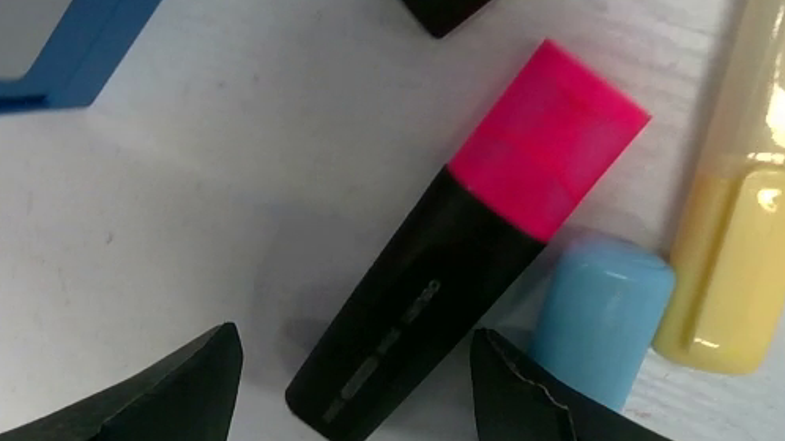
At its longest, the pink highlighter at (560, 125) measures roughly 10 cm.
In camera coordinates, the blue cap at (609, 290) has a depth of 12 cm.
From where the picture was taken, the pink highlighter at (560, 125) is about 12 cm away.
